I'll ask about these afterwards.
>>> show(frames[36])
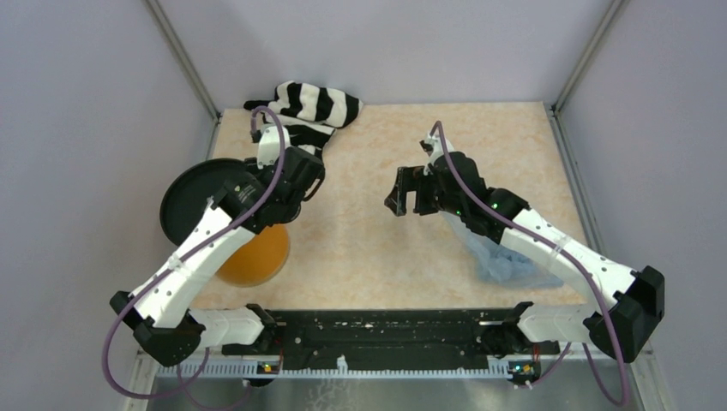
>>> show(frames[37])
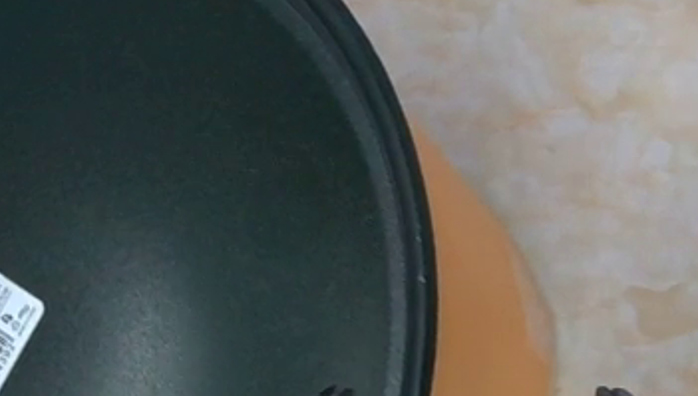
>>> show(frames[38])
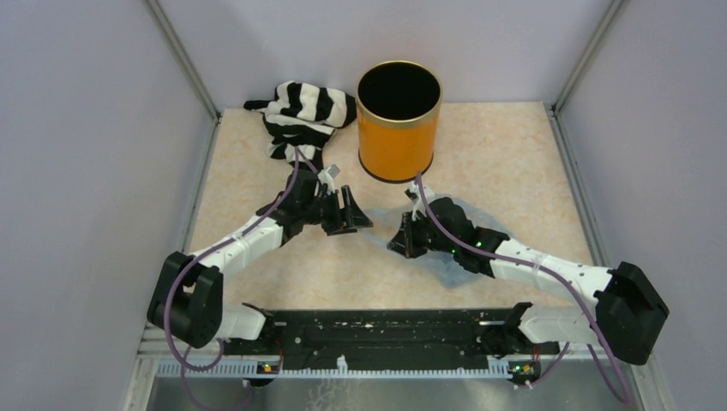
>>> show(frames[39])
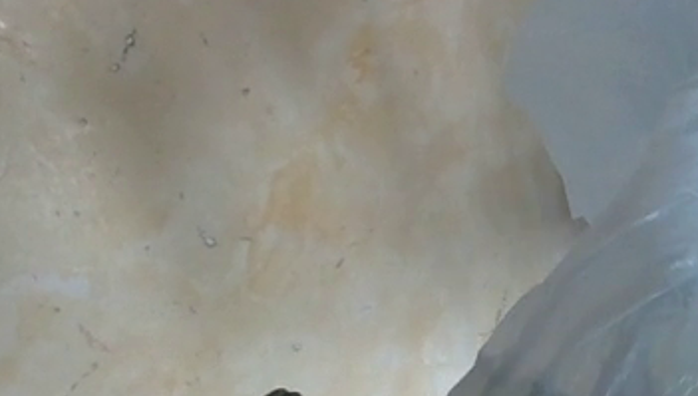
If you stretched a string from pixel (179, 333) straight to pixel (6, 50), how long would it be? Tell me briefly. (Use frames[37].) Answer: I'd say 0.092 m.
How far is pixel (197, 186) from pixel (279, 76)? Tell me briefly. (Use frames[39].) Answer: Just about 0.038 m.
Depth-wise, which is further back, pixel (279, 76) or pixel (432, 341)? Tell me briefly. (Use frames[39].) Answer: The more distant is pixel (432, 341).
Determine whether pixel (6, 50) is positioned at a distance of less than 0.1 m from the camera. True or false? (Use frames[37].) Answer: false
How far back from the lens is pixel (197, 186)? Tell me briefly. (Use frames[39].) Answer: Depth: 0.234 m.
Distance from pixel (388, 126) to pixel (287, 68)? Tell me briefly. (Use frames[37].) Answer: About 0.033 m.
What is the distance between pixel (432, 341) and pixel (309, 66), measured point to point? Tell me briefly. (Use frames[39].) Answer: It's about 0.108 m.
